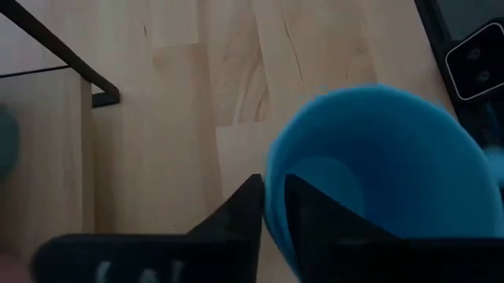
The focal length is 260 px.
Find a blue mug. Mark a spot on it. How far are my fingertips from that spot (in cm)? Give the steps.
Where the fingertips would meet: at (277, 188), depth ≈ 11.0 cm
Blue mug: at (375, 145), depth ≈ 13.5 cm
Ahead = object depth - fingertip depth = 13.5 - 11.0 = 2.5 cm
Right of the fingertips ≈ 5.4 cm
Down from the fingertips ≈ -1.8 cm
Total distance = sqrt(ahead^2 + right^2 + down^2) = sqrt(2.5^2 + 5.4^2 + (-1.8)^2) = 6.2 cm
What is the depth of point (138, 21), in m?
0.23
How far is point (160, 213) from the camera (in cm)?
18.5
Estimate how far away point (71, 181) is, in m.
0.15
